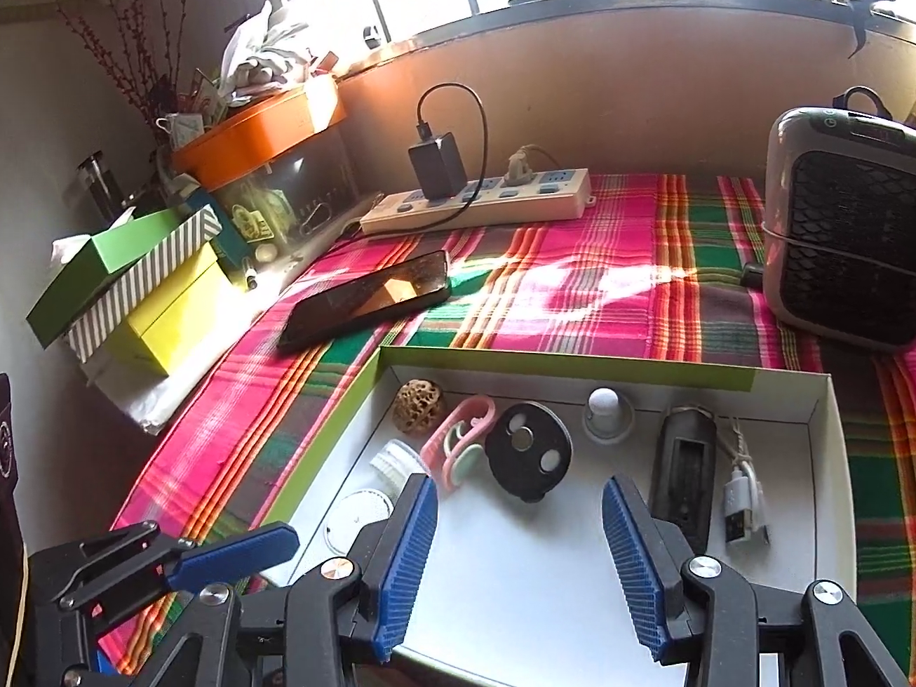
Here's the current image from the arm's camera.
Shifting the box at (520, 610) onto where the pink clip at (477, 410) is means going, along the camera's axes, 1 inch left, 3 inches up and 3 inches forward.
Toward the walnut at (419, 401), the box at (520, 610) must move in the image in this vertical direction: up.
